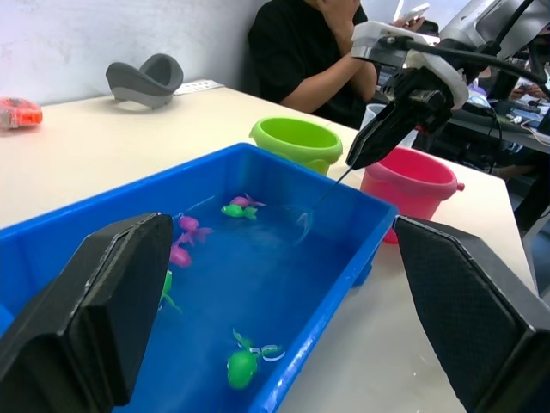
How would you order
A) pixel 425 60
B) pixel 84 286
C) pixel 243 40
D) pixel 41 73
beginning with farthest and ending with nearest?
pixel 243 40 > pixel 41 73 > pixel 425 60 > pixel 84 286

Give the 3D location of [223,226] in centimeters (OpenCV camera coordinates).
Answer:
(-5.4, 2.3, 37.3)

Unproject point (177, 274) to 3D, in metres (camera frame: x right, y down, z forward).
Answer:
(-0.084, 0.060, 0.298)

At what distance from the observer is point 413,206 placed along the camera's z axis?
362 millimetres

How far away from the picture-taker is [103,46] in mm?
679

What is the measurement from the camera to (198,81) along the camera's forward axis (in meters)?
0.914

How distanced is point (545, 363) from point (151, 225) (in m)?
0.079

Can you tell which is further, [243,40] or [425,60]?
[243,40]

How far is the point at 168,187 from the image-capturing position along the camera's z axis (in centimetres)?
30.4

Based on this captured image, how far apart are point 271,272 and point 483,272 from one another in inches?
10.55

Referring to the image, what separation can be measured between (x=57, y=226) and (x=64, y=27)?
21.71 inches

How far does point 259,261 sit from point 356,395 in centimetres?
14.4

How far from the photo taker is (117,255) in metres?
0.065

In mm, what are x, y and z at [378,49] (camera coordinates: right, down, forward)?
(89, -131, 282)

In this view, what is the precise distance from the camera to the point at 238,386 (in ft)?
0.708

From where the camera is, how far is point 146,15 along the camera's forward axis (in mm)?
736

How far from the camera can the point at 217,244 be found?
0.346 metres

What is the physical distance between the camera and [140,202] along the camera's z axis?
0.283m

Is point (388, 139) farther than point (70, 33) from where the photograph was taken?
No

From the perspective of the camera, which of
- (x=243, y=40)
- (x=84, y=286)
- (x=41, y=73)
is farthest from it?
(x=243, y=40)

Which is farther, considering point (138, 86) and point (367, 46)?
point (138, 86)

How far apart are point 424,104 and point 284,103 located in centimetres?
74.2

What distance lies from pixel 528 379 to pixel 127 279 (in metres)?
0.072
